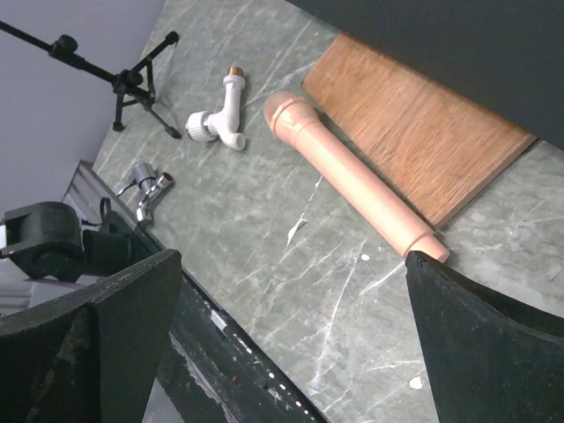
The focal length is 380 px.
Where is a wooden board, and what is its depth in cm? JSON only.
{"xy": [438, 145], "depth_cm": 30.3}
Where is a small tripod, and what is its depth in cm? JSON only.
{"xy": [127, 79], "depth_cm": 56.5}
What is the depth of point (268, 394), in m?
0.363
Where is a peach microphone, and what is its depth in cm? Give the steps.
Pixel: (293, 121)
Edge pixels: (341, 194), (368, 167)
Span in the image = sqrt((368 - 341)^2 + (194 - 167)^2) = 38 px
True span ≈ 3.3 cm
Depth = focal length * true span / span in the image = 380 * 3.3 / 38 = 33.0 cm
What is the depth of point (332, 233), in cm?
36.2
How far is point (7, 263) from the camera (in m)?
0.422
